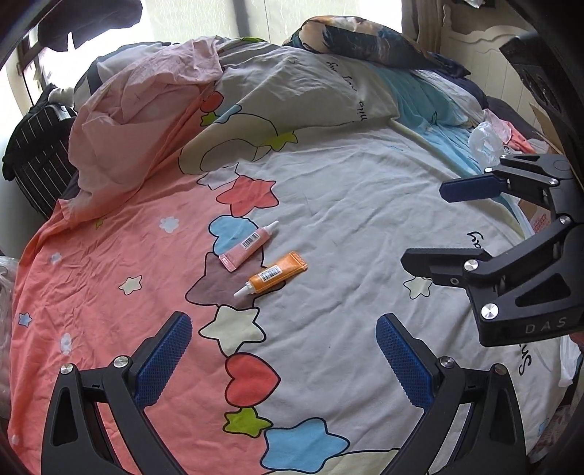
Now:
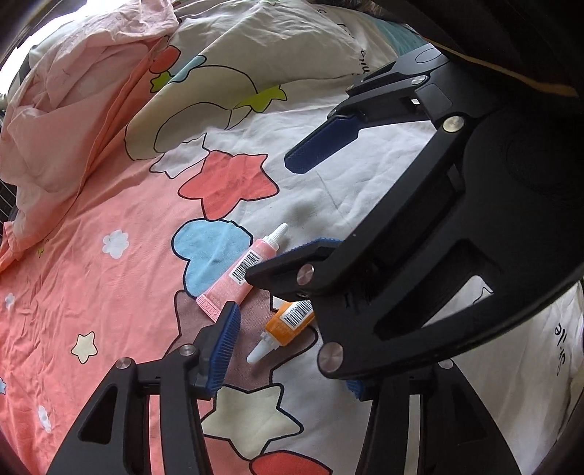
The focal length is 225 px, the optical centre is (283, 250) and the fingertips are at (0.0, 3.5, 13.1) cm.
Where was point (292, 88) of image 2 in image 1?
[303, 133]
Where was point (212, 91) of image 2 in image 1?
[245, 131]
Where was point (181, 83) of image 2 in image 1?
[223, 124]
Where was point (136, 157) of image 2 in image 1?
[186, 171]
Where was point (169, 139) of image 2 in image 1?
[212, 163]
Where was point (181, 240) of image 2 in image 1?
[214, 226]
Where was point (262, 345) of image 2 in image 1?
[245, 288]
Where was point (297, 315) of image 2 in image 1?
[267, 274]
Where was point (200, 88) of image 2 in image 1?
[236, 129]
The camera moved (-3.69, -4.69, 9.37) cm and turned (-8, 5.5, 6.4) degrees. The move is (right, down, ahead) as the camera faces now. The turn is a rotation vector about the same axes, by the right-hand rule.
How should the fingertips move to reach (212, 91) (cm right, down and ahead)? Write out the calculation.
In image 1: (245, 131)
Lens distortion: too large to triangulate
Estimated depth ≈ 21.4 cm
Right of the camera ≈ -8.6 cm
Down from the camera ≈ -19.3 cm
Offset = (right, down, depth) - fingertips = (-8.6, -19.3, 21.4) - (0.0, 3.5, 13.1) = (-8.6, -22.8, 8.3) cm
Would closing now pinch that exact spot? no
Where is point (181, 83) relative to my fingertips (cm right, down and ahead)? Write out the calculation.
In image 1: (223, 124)
Lens distortion: too large to triangulate
Estimated depth ≈ 18.0 cm
Right of the camera ≈ -11.3 cm
Down from the camera ≈ -18.6 cm
Offset = (right, down, depth) - fingertips = (-11.3, -18.6, 18.0) - (0.0, 3.5, 13.1) = (-11.3, -22.1, 4.9) cm
Would closing now pinch that exact spot? no
